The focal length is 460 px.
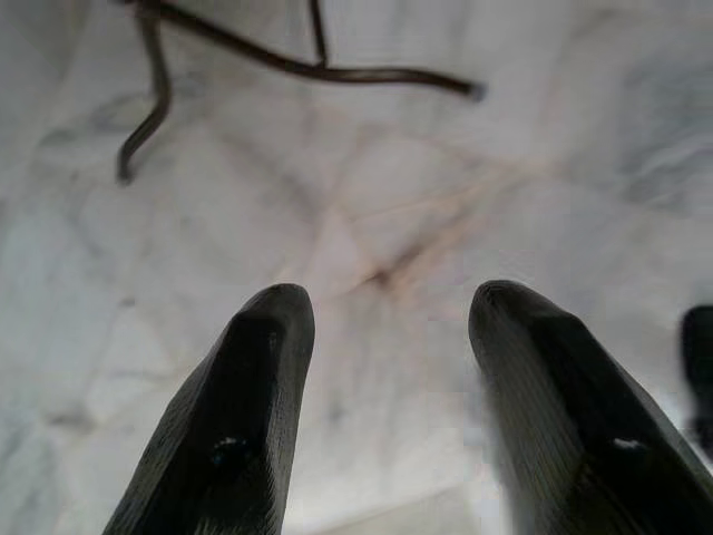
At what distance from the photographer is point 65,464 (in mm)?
848

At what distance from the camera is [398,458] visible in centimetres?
66.8

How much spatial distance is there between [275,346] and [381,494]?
68.3cm

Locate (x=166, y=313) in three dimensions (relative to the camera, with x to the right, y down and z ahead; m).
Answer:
(-0.350, 0.082, 0.819)

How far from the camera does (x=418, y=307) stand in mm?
679

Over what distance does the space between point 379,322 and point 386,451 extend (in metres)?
0.191

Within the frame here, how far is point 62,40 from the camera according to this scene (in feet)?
3.022

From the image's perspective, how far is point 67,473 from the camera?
84.5cm

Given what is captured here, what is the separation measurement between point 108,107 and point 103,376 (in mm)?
516

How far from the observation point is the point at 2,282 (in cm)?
91.9

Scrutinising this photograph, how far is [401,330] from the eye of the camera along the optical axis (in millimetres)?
683

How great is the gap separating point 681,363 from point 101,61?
1110 mm

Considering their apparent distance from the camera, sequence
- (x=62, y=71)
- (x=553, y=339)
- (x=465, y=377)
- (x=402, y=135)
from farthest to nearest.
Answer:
1. (x=62, y=71)
2. (x=402, y=135)
3. (x=465, y=377)
4. (x=553, y=339)

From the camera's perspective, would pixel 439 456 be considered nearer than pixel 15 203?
Yes

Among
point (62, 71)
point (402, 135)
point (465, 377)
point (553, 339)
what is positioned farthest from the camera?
point (62, 71)

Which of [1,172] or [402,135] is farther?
[1,172]

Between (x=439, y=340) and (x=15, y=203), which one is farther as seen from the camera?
(x=15, y=203)

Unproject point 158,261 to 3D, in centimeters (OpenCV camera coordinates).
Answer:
(-37.0, -1.2, 83.2)

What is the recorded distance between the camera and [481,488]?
63.2 cm

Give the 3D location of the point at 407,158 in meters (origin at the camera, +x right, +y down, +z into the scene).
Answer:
(0.076, -0.177, 0.734)

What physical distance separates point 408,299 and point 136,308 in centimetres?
50.7

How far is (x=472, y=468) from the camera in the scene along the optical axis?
0.638 meters

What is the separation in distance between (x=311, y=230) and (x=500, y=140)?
33.8 centimetres
